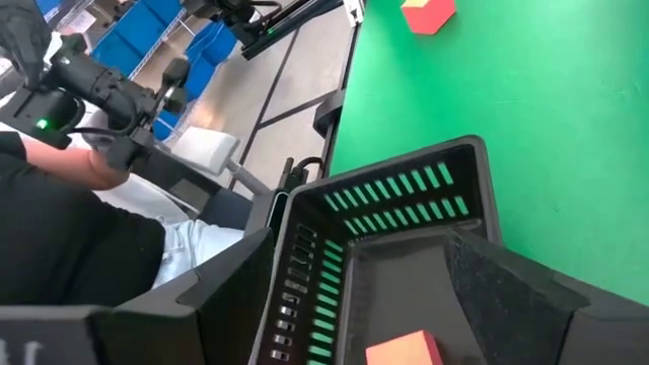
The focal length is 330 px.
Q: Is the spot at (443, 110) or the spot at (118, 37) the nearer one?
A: the spot at (443, 110)
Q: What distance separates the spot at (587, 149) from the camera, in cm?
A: ~16.5 cm
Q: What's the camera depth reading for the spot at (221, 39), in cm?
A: ~290.5 cm
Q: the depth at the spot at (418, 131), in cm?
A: ~24.3 cm
